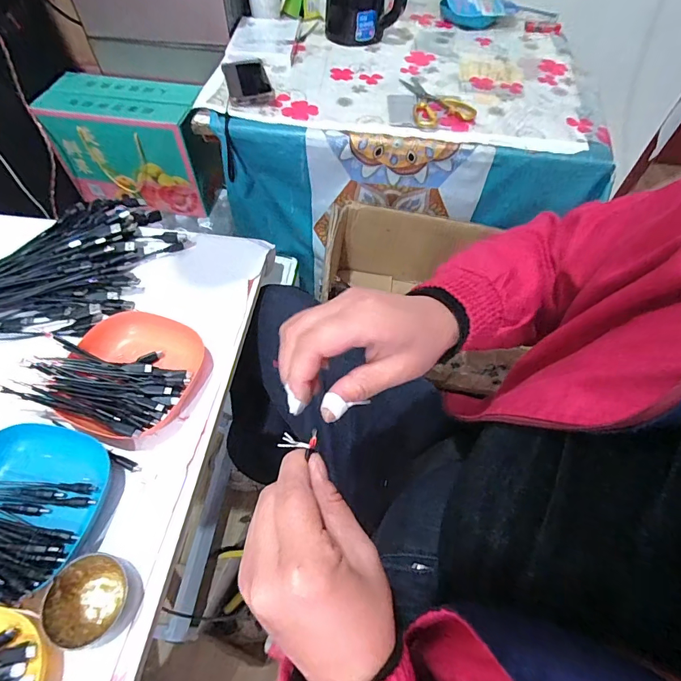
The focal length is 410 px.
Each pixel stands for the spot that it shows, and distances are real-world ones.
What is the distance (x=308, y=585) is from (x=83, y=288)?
0.475 m

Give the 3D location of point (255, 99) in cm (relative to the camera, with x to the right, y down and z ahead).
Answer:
(-14.8, -41.9, 71.4)

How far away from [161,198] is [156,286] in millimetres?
565

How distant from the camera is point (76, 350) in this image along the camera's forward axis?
0.434m

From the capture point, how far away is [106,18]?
845 mm

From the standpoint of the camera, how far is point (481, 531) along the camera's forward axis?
0.252 m

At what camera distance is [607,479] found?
21.3 cm

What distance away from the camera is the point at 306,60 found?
83.0cm

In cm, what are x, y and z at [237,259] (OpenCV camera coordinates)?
(-13.9, -11.0, 55.5)

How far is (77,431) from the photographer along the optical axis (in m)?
0.400

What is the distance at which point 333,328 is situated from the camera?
24.4cm

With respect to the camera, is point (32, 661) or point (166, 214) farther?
point (166, 214)

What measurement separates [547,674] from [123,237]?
0.593 m

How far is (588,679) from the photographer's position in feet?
0.515

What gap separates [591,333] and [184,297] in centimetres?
44.7

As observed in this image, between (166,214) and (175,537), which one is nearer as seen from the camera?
(175,537)

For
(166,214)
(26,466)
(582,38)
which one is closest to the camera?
(26,466)

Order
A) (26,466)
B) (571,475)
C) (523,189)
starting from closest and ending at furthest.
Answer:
(571,475), (26,466), (523,189)

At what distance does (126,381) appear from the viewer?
16.71 inches

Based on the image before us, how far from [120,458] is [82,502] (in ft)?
0.154

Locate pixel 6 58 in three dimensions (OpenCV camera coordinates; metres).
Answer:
(-0.646, -0.545, 0.793)

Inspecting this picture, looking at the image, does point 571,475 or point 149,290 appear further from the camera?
point 149,290

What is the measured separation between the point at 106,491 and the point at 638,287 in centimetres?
45.1
